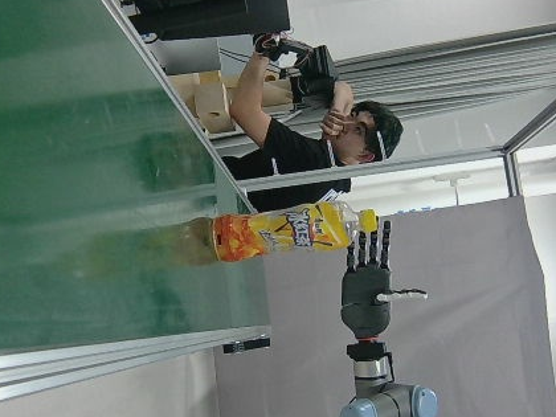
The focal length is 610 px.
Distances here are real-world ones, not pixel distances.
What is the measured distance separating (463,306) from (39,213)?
1.528 m

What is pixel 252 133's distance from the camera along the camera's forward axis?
191.9 centimetres

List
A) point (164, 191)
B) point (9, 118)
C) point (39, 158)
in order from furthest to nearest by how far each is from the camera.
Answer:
point (164, 191), point (39, 158), point (9, 118)

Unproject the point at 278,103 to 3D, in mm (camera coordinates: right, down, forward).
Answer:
(3, -380, 2252)

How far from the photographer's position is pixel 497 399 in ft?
5.306

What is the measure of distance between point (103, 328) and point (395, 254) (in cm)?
141.3

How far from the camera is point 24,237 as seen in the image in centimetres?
27.8

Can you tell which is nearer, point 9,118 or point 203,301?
point 9,118

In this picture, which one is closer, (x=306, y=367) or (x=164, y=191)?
(x=164, y=191)

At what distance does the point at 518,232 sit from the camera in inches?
66.49

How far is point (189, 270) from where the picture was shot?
634 millimetres

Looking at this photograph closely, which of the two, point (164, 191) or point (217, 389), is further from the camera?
point (217, 389)

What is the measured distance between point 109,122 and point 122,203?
0.057m

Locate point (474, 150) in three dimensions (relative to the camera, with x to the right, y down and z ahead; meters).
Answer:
(0.558, -0.165, 1.739)

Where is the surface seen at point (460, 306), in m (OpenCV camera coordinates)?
(0.501, 0.270, 1.666)

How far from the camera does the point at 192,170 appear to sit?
0.725 m

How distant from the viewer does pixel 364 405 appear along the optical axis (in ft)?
3.852

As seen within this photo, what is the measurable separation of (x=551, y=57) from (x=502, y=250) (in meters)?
1.460

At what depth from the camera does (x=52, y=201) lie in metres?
0.315

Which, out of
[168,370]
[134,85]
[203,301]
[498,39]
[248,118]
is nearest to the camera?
[134,85]

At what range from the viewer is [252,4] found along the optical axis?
1309 mm

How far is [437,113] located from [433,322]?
169.7cm

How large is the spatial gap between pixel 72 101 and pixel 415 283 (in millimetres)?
1440
